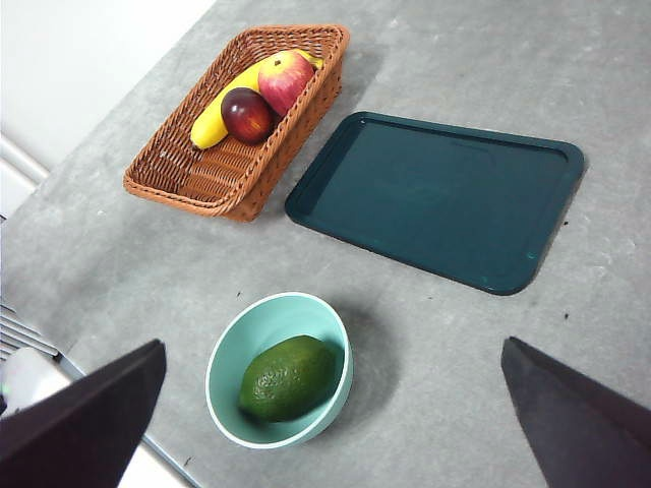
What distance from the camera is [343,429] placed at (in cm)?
36.0

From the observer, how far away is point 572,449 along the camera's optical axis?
92 millimetres

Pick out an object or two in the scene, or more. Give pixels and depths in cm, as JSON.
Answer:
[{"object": "avocado", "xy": [287, 379], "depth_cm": 34.2}, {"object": "dark green tray", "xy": [442, 198], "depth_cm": 44.1}, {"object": "teal bowl", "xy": [232, 347], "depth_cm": 38.2}, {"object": "dark maroon fruit", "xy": [246, 114], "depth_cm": 54.1}, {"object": "red-orange fruit", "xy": [286, 82], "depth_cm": 53.0}, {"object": "banana", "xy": [210, 126], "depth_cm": 57.9}]

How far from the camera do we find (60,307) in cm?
56.1

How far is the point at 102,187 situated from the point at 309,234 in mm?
373

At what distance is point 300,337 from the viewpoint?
36.9cm

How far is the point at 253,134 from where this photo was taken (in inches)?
21.79

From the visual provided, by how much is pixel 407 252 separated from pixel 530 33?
0.314 m

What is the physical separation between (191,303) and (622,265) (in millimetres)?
398

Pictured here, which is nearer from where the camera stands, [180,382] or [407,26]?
[180,382]

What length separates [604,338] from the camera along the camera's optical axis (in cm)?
32.9

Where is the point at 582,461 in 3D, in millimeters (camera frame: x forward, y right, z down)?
(89, 48, 42)

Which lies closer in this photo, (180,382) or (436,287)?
(436,287)

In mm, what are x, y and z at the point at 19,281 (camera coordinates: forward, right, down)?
(621, -423, 52)

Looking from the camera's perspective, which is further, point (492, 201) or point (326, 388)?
point (492, 201)

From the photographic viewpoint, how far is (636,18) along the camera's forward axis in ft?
1.580

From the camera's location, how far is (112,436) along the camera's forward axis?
0.098m

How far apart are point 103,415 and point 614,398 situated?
0.101 m
